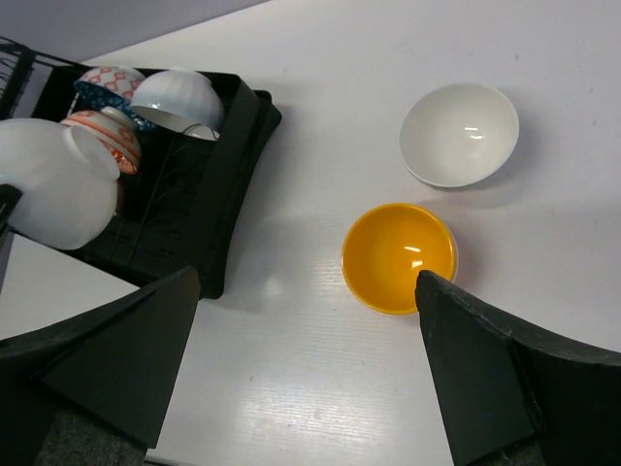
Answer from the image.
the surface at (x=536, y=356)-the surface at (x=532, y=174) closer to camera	the surface at (x=536, y=356)
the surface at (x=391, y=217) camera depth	40.3 centimeters
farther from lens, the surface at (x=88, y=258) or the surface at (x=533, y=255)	the surface at (x=88, y=258)
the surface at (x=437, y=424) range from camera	38.9 centimeters
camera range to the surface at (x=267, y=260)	51.1 centimeters
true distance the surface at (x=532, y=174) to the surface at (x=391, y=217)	16.4 centimeters
